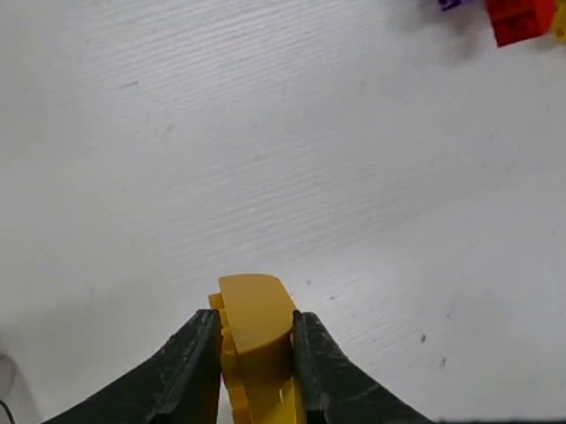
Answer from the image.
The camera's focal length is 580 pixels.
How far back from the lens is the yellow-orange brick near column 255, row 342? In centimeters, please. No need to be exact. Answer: Close to 14 centimeters.
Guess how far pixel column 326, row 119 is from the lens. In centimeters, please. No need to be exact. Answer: Approximately 36 centimeters.
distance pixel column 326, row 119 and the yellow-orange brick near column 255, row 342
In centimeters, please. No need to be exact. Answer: The distance is about 24 centimeters.
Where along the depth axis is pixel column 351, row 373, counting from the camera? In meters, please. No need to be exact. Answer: I'd estimate 0.10 meters.
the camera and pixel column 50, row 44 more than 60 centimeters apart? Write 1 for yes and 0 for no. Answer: 0
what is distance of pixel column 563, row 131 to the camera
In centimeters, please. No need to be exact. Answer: About 42 centimeters.
